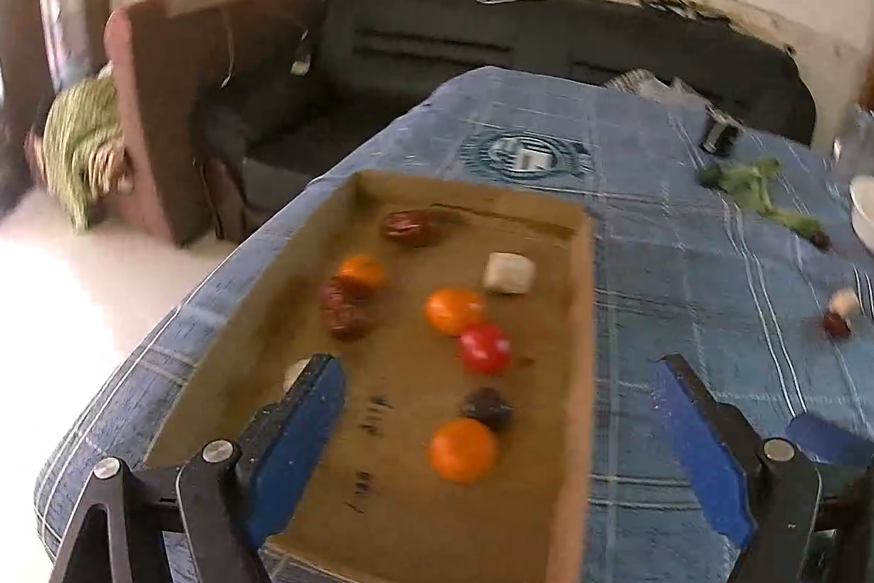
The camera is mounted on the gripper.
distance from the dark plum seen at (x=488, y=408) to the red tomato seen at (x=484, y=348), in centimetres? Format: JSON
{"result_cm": 3.7}

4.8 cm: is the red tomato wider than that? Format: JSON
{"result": false}

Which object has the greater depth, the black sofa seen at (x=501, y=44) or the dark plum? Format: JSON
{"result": "black sofa"}

